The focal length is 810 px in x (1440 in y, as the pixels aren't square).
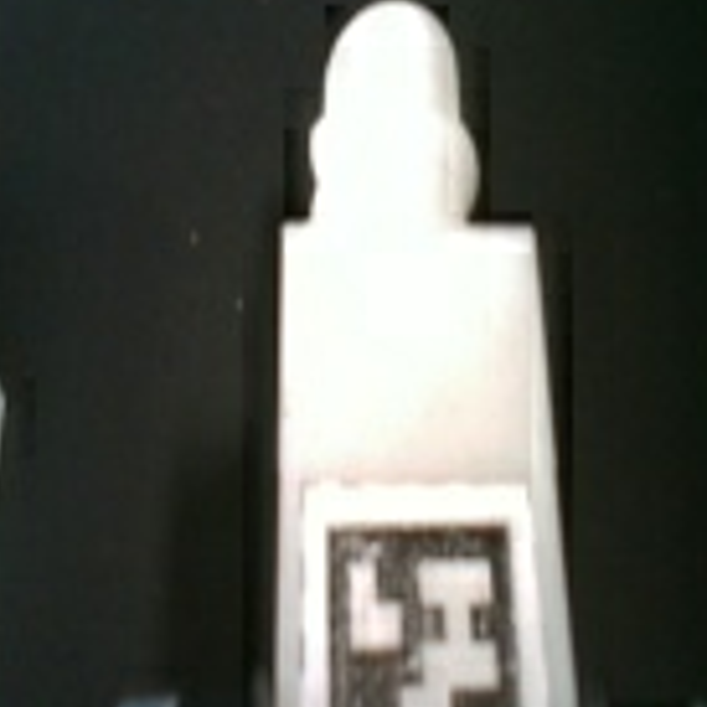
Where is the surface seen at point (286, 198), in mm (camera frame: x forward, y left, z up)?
(135, 11, 14)

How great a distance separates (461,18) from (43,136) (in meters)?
0.073

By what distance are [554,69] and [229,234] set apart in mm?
61

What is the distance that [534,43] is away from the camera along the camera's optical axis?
148mm

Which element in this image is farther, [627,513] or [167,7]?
[167,7]

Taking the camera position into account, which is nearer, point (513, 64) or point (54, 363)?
point (54, 363)

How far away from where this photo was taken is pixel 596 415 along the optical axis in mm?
126

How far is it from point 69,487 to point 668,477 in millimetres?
89

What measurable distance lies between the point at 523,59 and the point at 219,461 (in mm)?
69

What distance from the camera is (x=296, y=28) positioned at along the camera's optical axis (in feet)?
0.477

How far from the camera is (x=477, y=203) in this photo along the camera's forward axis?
0.449ft

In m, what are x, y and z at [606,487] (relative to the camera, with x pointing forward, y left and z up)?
(0.123, -0.038, -0.011)

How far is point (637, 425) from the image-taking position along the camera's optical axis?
0.126m

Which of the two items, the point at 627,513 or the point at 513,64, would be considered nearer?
the point at 627,513

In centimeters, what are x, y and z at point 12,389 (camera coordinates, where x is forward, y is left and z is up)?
(12.2, 5.0, -0.3)

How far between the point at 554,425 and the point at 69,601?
7.2cm

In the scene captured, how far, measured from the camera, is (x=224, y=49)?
5.63 inches

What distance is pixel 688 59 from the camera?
149mm

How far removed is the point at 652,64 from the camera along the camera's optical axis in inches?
5.83

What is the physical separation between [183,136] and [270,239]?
0.062ft

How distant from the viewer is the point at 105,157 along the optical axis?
135mm
